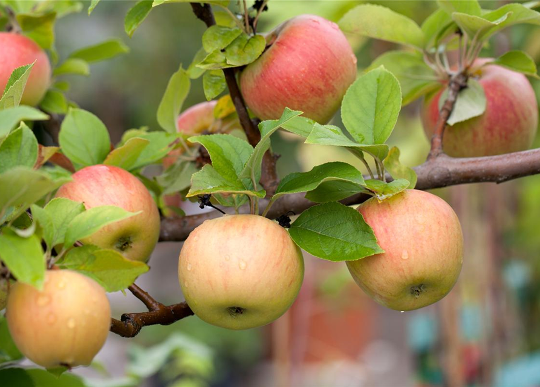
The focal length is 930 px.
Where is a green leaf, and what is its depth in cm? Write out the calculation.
Position in the image: (334, 233)
Edge pixels: (292, 224), (383, 251)
Size in the image = sqrt((383 - 292)**2 + (251 - 224)**2) = 95 px
True size ~ 5.3 cm
Depth = focal length * true size / size in the image = 930 * 5.3 / 95 = 51.9 cm
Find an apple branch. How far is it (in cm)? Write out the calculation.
Position in the image: (148, 317)
Edge pixels: (110, 324), (187, 305)
Size in the image = sqrt((187 - 110)**2 + (324 - 305)**2) = 79 px
True size ~ 4.5 cm
Depth = focal length * true size / size in the image = 930 * 4.5 / 79 = 53.0 cm
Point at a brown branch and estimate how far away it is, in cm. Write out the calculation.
Position in the image: (446, 113)
Edge pixels: (430, 159), (462, 71)
Size in the image = sqrt((462 - 430)**2 + (159 - 71)**2) = 94 px
True size ~ 6.6 cm
Depth = focal length * true size / size in the image = 930 * 6.6 / 94 = 65.3 cm
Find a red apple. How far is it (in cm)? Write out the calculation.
Position in the image: (240, 271)
Edge pixels: (178, 273), (303, 270)
Size in the image = sqrt((303 - 178)**2 + (273 - 270)**2) = 125 px
True size ~ 6.8 cm
Depth = focal length * true size / size in the image = 930 * 6.8 / 125 = 50.6 cm
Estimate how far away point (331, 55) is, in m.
0.594
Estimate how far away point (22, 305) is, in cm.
44.5
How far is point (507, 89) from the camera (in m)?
0.678
